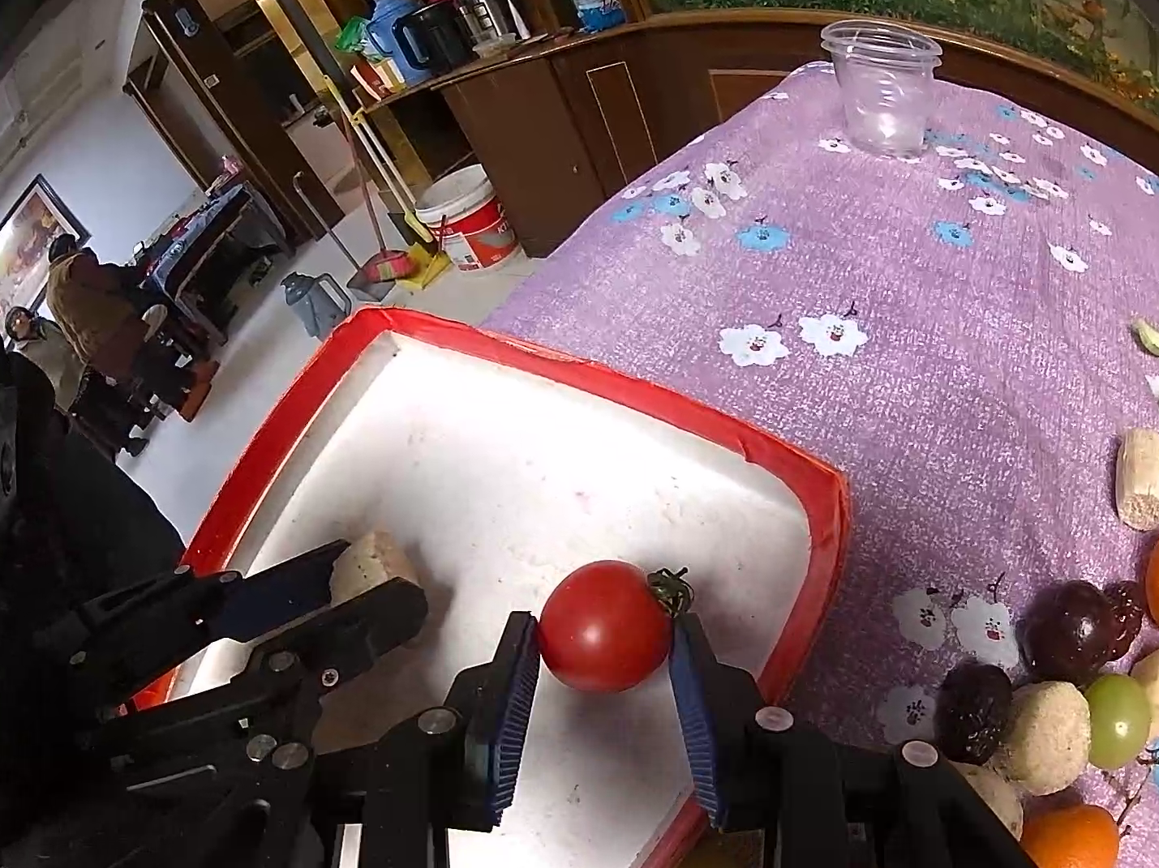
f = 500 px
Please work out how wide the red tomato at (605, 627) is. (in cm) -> approximately 2.9 centimeters
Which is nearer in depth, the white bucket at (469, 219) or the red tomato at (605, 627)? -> the red tomato
